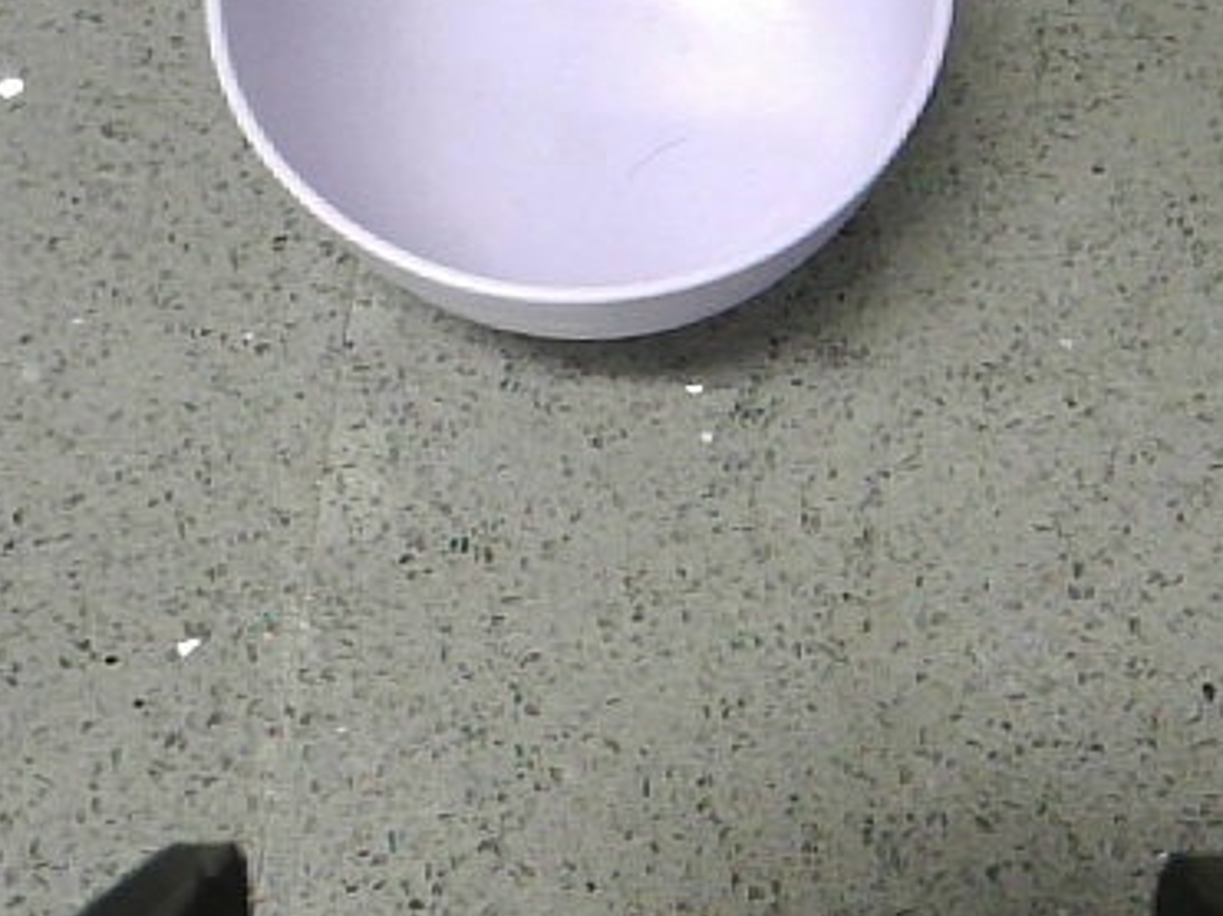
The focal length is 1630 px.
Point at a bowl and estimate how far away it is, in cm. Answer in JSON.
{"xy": [585, 54], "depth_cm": 34.4}
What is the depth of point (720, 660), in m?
0.31
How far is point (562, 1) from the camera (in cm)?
34.4
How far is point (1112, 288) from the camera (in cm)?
33.7
